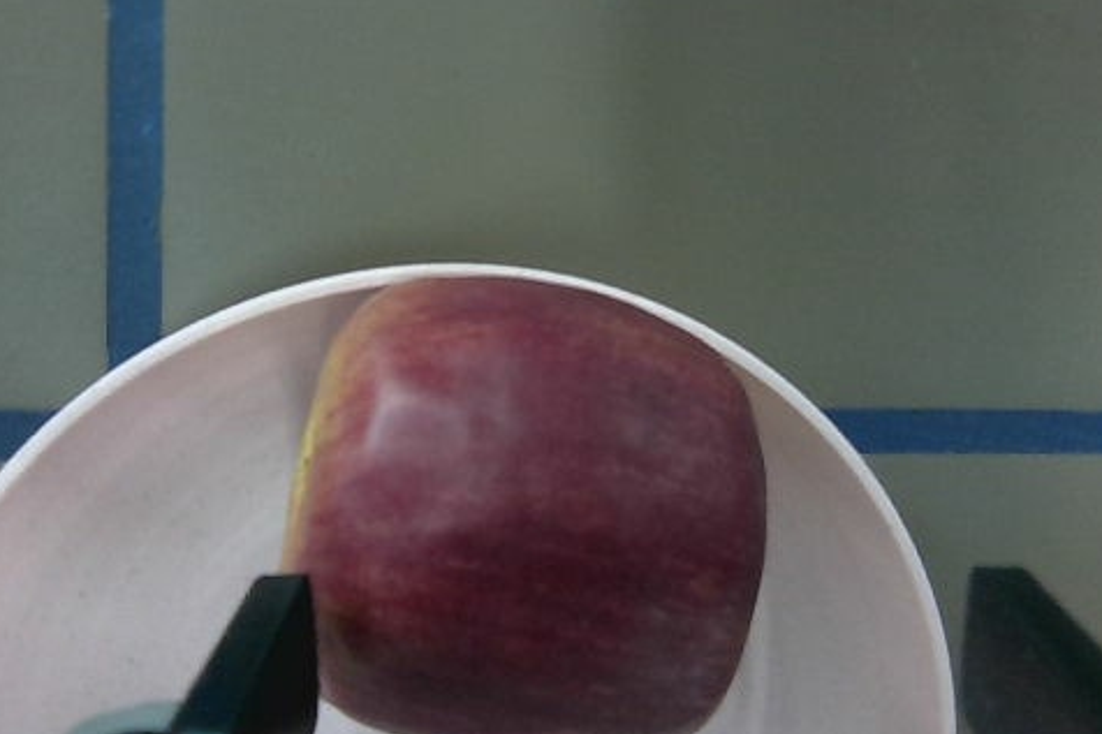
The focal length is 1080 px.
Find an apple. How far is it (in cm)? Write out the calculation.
Pixel: (529, 522)
Edges: (296, 474), (759, 567)
Span in the image = √((759 - 296)² + (567 - 474)²) = 472 px
True span ≈ 7.2 cm
Depth = focal length × true span / span in the image = 1080 × 7.2 / 472 = 16.5 cm
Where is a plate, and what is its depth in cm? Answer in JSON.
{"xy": [96, 568], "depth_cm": 19.3}
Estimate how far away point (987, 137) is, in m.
0.23
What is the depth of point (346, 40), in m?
0.20
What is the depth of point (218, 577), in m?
0.20
